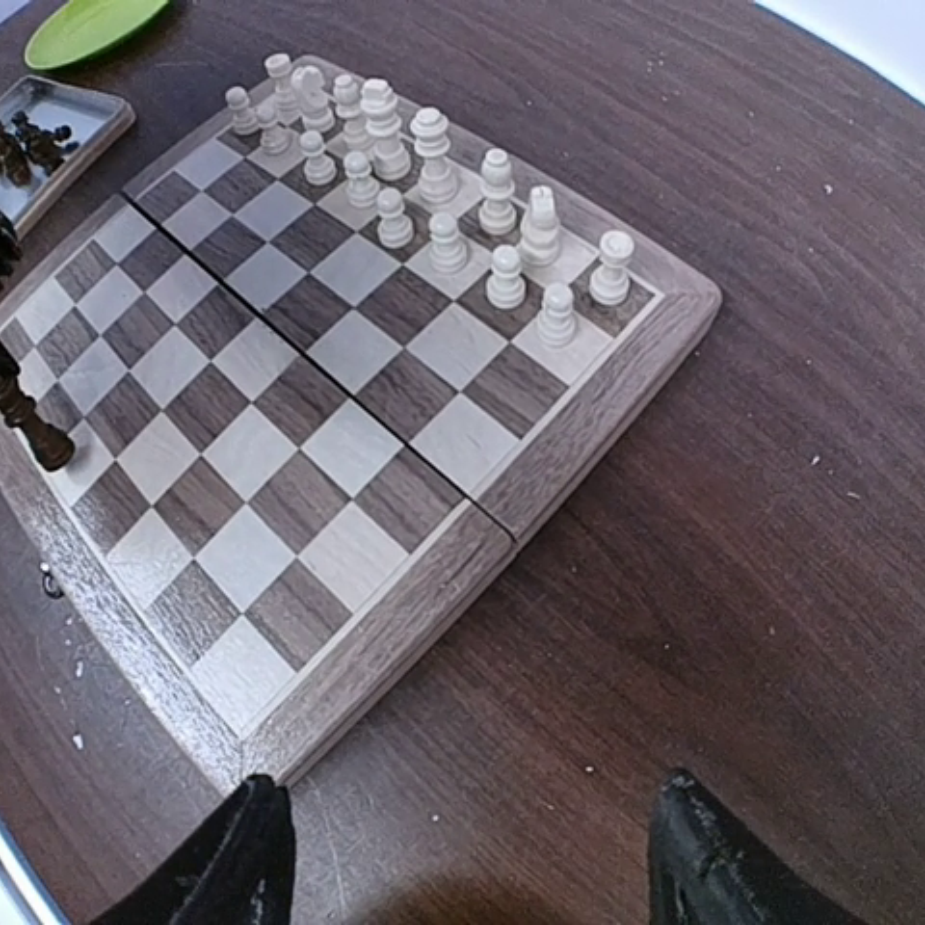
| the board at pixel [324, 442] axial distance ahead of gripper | 167 millimetres |
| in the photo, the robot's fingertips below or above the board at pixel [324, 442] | below |
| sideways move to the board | left by 53 millimetres |
